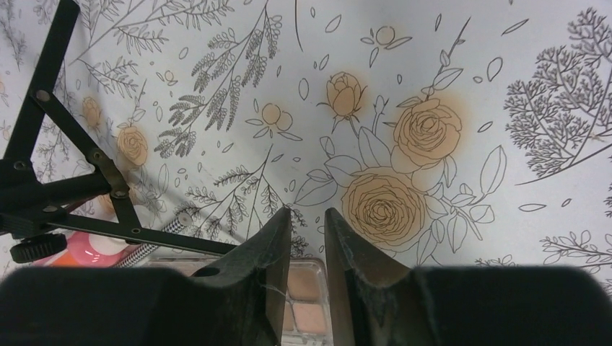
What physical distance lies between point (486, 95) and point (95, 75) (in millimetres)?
220

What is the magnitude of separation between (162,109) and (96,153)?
0.161 ft

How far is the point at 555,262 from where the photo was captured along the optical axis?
0.410ft

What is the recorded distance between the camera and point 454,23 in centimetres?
11.9

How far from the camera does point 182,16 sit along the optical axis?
163mm

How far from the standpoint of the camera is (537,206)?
123 mm

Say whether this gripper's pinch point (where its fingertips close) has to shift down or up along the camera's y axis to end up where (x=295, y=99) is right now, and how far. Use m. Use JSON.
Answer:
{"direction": "up", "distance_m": 0.056}

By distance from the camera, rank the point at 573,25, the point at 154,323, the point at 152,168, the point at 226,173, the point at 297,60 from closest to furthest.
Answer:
the point at 154,323
the point at 573,25
the point at 297,60
the point at 226,173
the point at 152,168

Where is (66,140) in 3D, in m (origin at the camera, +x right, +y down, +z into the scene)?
(-0.174, -0.026, 0.221)

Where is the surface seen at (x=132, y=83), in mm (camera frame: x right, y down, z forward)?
(-106, -56, 186)

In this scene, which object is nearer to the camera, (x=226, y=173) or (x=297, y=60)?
(x=297, y=60)

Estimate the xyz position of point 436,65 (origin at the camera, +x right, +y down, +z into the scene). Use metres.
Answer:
(0.052, -0.045, 0.125)

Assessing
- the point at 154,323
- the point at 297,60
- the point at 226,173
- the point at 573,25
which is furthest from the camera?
the point at 226,173

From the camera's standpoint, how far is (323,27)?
13.8 cm

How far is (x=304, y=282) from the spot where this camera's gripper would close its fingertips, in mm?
43

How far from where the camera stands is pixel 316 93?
146mm

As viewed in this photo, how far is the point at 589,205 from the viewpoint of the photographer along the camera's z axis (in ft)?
0.382

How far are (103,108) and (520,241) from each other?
0.796 ft

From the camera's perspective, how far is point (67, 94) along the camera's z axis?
0.688 feet

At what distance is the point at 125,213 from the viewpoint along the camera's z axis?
17.8 cm

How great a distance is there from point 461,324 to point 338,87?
0.124m

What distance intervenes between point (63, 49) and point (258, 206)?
14.6 cm

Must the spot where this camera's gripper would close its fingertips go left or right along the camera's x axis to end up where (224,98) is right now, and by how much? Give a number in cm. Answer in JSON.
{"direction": "left", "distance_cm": 4.4}

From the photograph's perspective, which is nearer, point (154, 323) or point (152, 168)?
point (154, 323)

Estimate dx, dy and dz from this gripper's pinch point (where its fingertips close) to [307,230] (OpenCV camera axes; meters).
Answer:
(0.000, 0.010, 0.015)

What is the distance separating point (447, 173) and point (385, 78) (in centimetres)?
4.9

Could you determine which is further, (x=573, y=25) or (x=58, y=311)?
(x=573, y=25)
